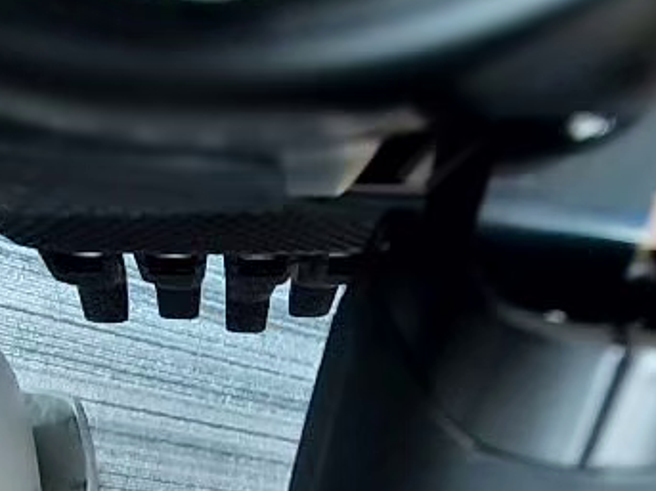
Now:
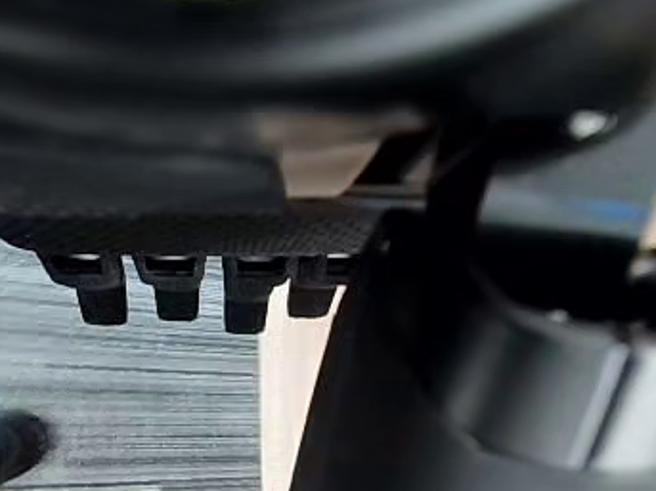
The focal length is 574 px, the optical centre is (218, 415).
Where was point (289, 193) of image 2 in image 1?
on the gripper
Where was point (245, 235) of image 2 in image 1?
on the gripper
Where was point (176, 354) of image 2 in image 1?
[246, 409]
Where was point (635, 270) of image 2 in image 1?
on the gripper
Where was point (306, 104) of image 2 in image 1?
on the gripper
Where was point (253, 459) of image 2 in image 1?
out of view
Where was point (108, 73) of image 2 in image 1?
on the gripper
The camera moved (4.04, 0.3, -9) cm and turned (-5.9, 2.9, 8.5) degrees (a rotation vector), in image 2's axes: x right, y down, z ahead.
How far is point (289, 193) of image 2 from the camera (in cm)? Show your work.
Same point in image 1: it moves with the camera, so can't triangulate
Depth by eye ≈ 5.9 cm
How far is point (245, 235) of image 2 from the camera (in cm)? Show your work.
Same point in image 1: it moves with the camera, so can't triangulate
Depth by eye ≈ 7.2 cm
